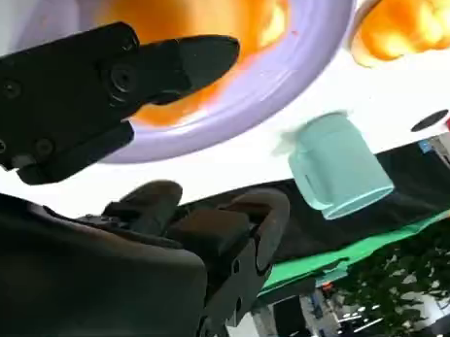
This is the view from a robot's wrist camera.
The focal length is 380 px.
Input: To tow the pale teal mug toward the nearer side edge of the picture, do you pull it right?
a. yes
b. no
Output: a.
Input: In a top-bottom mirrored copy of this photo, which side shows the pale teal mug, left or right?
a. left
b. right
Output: b.
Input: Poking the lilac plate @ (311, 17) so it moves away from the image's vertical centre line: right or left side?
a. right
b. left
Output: b.
